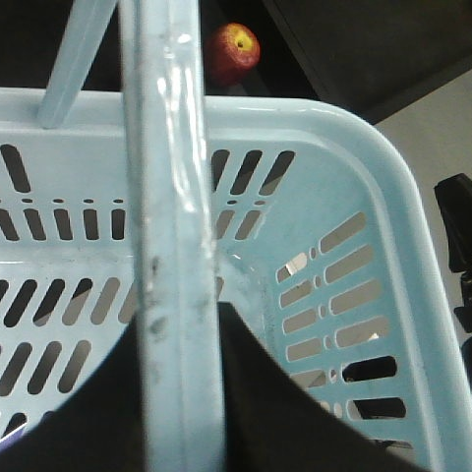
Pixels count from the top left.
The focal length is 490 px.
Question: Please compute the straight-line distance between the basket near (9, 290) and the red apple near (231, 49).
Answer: Approx. 474 mm.

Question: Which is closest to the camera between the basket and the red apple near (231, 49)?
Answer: The basket.

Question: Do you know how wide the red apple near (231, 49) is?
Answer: Approx. 83 mm.

